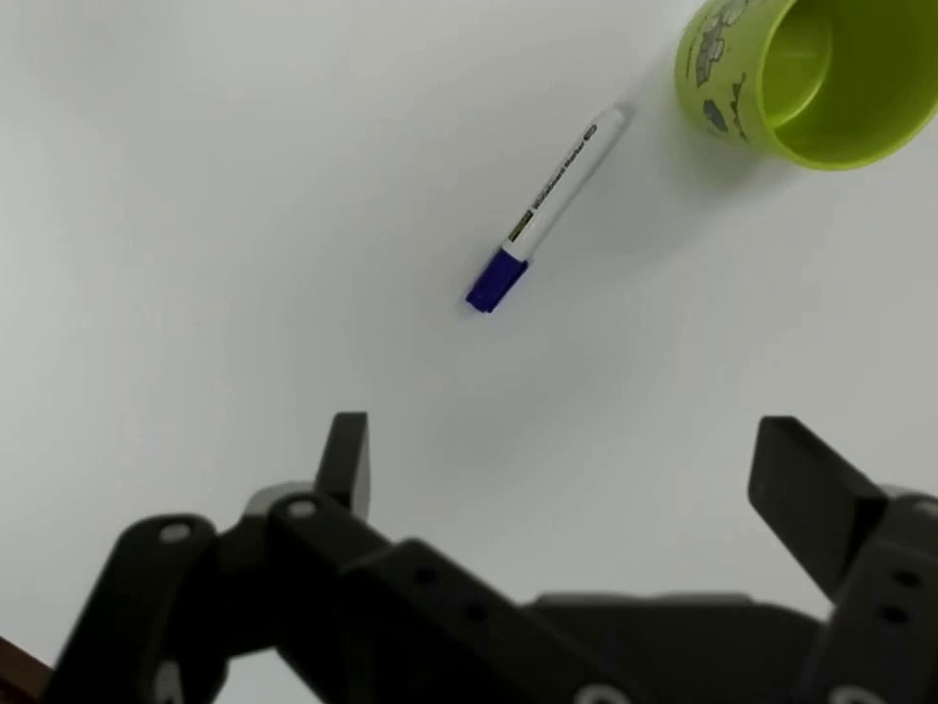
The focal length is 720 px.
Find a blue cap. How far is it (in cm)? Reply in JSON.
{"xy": [502, 272], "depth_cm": 41.1}
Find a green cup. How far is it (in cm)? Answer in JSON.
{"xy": [811, 76], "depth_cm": 37.7}
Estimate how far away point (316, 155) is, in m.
0.394
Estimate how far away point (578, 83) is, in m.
0.385
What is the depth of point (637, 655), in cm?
8.7
